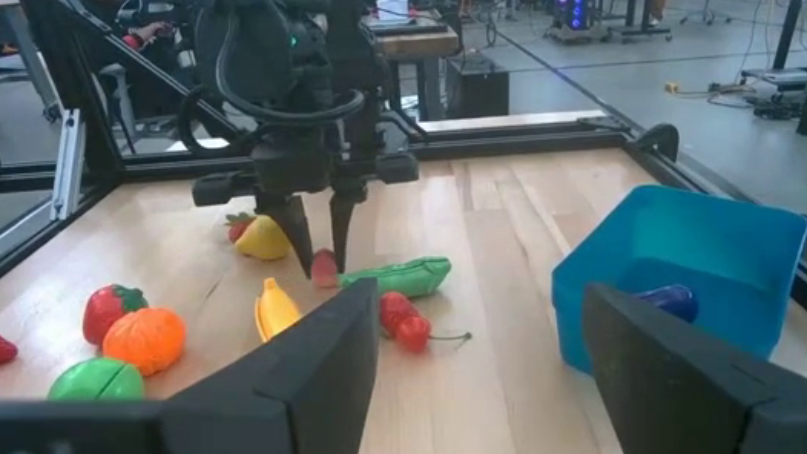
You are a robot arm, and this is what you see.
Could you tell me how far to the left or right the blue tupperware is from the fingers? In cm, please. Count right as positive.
+22.6
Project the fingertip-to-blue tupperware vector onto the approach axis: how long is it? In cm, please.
29.2
